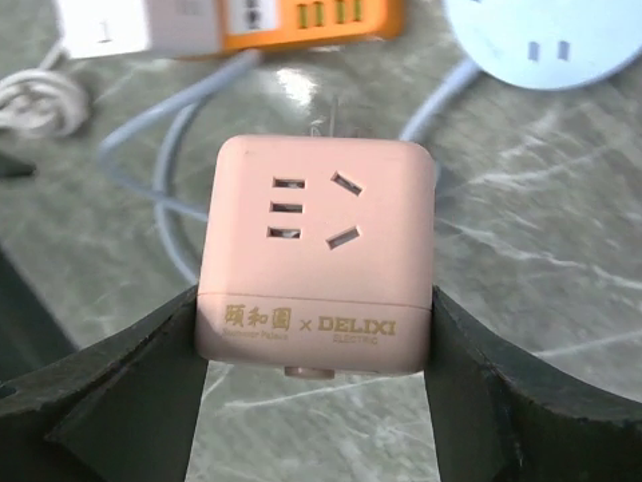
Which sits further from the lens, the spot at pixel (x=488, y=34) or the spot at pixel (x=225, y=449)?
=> The spot at pixel (x=225, y=449).
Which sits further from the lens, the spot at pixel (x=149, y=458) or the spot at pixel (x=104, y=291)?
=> The spot at pixel (x=104, y=291).
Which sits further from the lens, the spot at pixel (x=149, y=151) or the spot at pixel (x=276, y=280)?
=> The spot at pixel (x=149, y=151).
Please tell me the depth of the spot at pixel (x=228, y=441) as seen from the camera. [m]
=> Around 0.426 meters.
